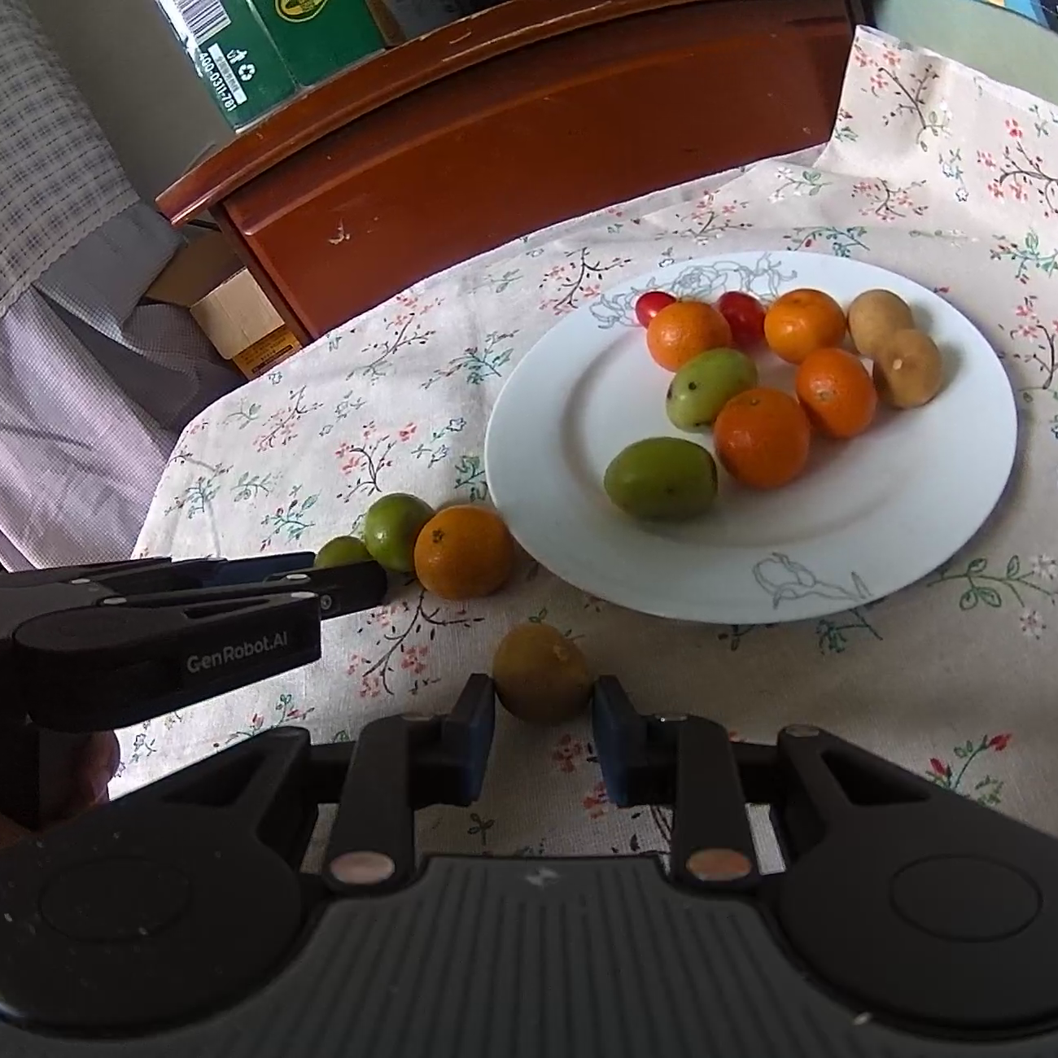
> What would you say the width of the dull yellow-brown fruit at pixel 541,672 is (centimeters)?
approximately 2.6 centimeters
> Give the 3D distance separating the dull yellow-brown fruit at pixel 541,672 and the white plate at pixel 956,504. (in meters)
approximately 0.132 meters
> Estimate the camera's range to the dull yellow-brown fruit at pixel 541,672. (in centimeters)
approximately 14.0 centimeters
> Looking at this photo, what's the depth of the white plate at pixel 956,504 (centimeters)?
approximately 15.0 centimeters
